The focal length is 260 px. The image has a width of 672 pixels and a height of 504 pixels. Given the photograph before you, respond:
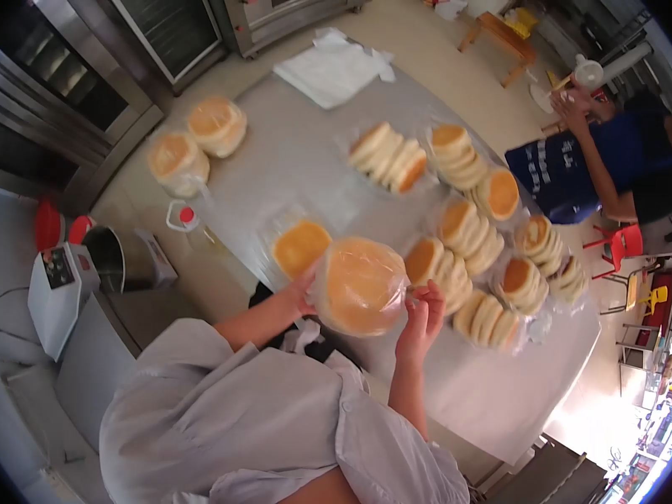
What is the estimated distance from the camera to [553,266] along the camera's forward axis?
0.585 meters

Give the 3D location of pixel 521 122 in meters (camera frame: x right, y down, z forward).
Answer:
(2.372, -1.642, 2.331)

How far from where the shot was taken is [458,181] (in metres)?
0.635

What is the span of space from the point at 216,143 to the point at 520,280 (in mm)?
893

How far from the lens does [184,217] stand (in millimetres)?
879

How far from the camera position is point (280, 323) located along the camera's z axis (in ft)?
1.438

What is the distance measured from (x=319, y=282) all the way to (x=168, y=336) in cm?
24.4

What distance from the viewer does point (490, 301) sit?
60.7 cm

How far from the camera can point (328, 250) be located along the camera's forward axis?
390mm

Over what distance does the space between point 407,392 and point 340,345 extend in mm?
310

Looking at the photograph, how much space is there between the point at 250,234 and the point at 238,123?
0.286 meters

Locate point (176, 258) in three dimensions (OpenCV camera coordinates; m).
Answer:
(-0.900, 0.039, 1.250)

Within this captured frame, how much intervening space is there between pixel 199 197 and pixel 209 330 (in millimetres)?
407

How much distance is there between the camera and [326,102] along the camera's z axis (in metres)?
0.643

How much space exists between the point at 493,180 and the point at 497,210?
82 millimetres

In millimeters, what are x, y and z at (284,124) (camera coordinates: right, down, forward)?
(-137, -342, 623)

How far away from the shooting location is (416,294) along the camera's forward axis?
435 millimetres

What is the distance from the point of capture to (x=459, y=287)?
0.548 m
